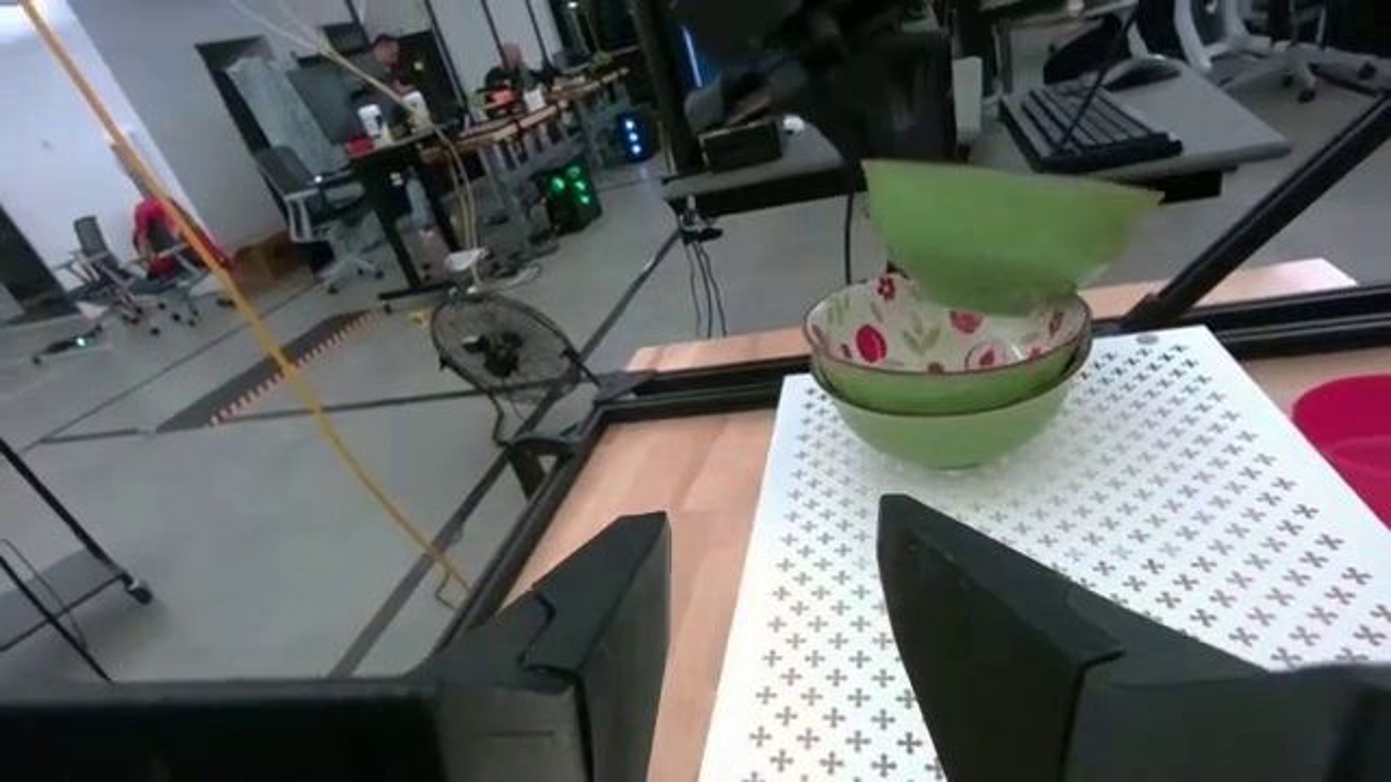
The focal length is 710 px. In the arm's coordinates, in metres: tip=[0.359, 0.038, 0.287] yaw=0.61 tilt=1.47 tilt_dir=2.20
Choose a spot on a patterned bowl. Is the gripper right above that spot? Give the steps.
Patterned bowl: at (935, 442)
Where the gripper would land: below the image
Gap right in the image ≈ 0.066 m
Gap up in the image ≈ 0.165 m
Image right, in the arm's axes = (cos(yaw), sin(yaw)) = (cos(0.61), sin(0.61)) = (0.820, 0.573)
Image up, in the arm's axes = (-sin(yaw), cos(yaw)) = (-0.573, 0.820)
Move = gap right × image right + gap up × image up = 0.066 × (0.820, 0.573) + 0.165 × (-0.573, 0.820) = (-0.040, 0.173) m
Goal = tip + move = (0.359, 0.038) + (-0.040, 0.173) = (0.319, 0.211) m
Length of the move = √((-0.040)² + 0.173²) = 0.178 m
Lined up (within 0.02 m)? 0.178 ≥ 0.02, so no
